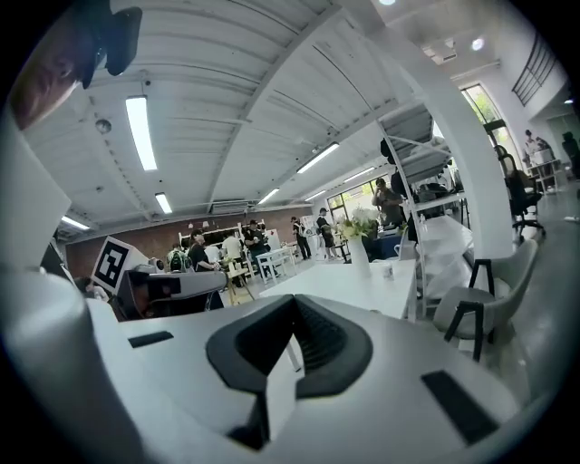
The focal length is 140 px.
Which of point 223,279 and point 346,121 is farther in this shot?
point 346,121

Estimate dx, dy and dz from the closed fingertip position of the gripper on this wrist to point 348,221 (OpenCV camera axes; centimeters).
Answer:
(27.9, -9.2, 55.2)

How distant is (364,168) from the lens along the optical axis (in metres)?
4.269

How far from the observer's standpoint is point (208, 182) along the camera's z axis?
307.2cm

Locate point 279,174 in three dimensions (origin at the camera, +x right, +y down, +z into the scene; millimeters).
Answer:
(-427, -1627, 3887)

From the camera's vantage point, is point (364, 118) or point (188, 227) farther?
point (188, 227)

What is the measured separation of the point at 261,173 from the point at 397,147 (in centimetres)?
316.2

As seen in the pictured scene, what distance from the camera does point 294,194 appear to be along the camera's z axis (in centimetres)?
480.8

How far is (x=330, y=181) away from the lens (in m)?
4.621

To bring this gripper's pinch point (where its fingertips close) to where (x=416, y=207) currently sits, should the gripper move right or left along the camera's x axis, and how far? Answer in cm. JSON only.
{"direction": "right", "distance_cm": 99.6}

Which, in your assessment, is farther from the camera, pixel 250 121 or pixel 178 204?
pixel 178 204

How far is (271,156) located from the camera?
2894 millimetres

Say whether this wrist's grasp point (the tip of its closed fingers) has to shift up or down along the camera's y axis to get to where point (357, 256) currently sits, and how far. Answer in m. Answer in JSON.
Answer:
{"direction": "down", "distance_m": 0.086}

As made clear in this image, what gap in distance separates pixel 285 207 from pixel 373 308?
448.9 cm

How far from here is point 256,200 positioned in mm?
4570

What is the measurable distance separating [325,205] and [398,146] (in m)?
3.792

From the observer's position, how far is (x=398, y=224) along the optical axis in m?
2.040

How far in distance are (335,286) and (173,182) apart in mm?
3738

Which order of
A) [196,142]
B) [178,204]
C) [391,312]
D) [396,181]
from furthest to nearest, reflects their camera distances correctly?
[178,204] > [196,142] > [396,181] > [391,312]

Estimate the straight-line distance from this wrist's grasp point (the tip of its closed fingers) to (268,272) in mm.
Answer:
3772

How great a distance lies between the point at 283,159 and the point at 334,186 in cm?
244.4

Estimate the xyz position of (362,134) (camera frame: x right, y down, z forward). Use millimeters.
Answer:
(1626, -2238, 2657)

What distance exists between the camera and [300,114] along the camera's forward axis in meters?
1.856

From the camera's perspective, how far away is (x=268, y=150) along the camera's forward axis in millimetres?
2664

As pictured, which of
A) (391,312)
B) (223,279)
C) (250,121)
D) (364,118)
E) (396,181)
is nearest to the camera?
(223,279)

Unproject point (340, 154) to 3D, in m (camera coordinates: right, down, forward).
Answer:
(1.296, -2.098, 3.461)

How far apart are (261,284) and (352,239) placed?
137.61 inches
